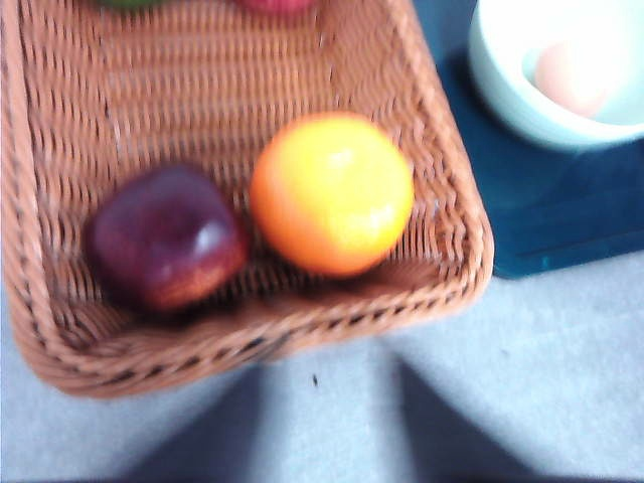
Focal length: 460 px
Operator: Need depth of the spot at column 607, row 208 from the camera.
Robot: Its depth is about 12.1 in.
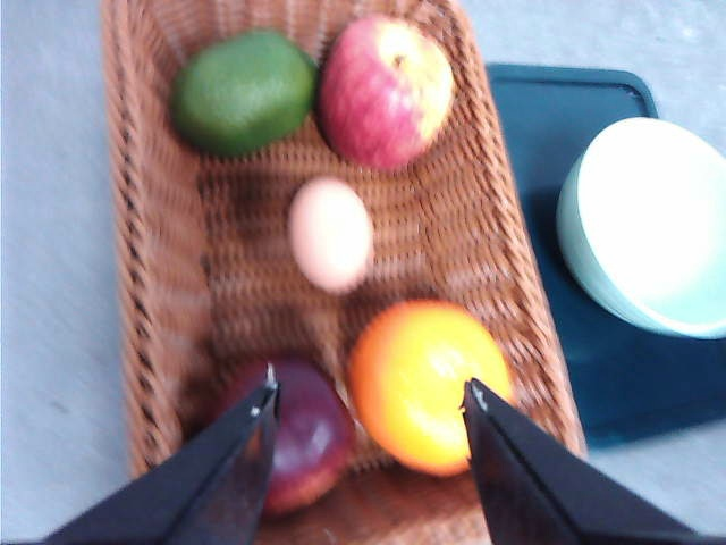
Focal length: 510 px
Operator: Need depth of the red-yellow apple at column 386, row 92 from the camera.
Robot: Its depth is about 10.1 in.
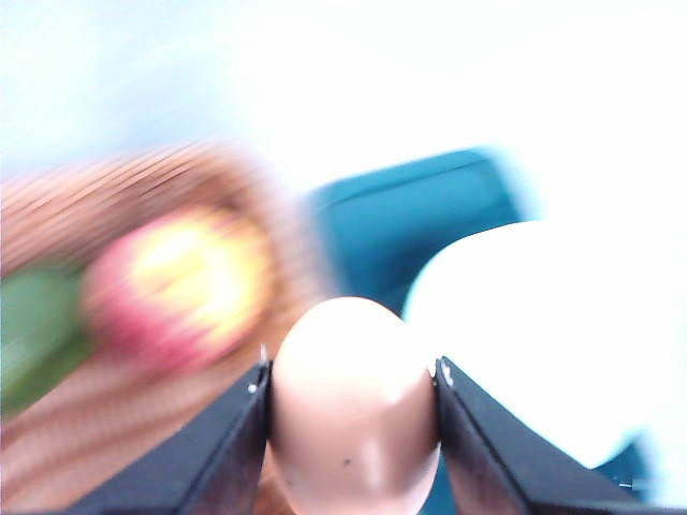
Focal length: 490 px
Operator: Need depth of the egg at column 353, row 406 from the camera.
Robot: Its depth is about 4.2 in.
